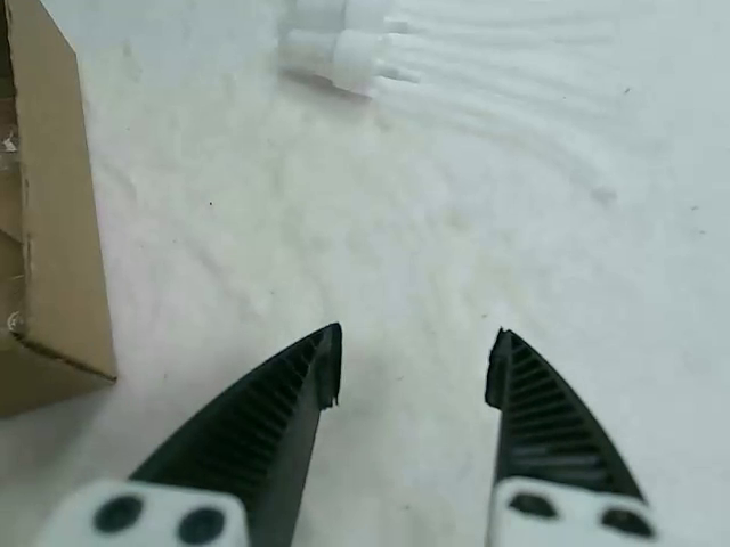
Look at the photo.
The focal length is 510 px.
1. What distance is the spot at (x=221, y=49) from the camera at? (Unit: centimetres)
Roughly 22.6 cm from the viewpoint.
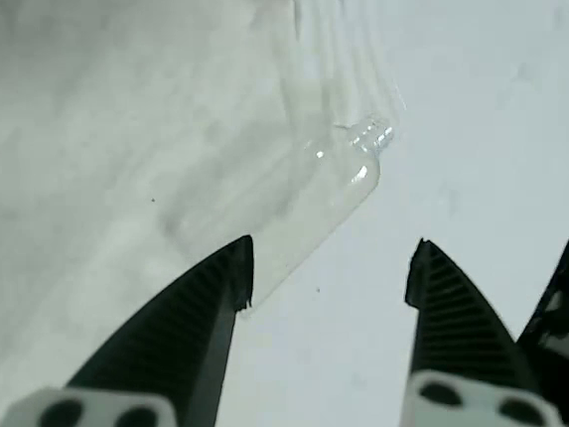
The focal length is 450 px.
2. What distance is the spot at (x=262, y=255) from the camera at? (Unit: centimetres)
Roughly 23.7 cm from the viewpoint.
